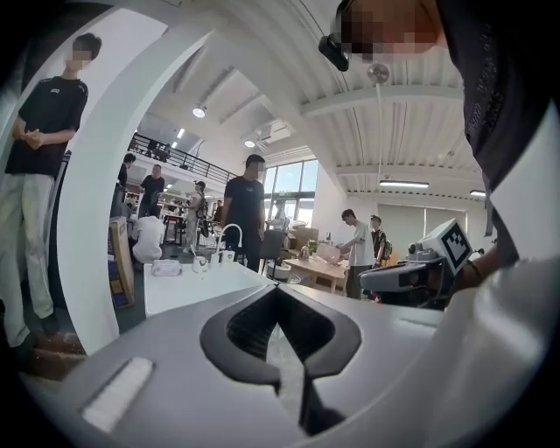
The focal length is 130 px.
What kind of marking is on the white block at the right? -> It has a black and white square marker pattern, like a printed code.
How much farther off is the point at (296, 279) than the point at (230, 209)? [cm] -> 80 centimetres
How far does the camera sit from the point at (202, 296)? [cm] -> 54 centimetres
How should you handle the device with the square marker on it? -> Gently, without covering or scratching the marker.
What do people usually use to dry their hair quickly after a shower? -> A hair dryer
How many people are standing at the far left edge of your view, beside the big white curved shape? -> There is one person standing there.
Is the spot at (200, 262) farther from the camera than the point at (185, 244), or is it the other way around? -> the point at (185, 244)
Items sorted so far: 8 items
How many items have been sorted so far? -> 8 items
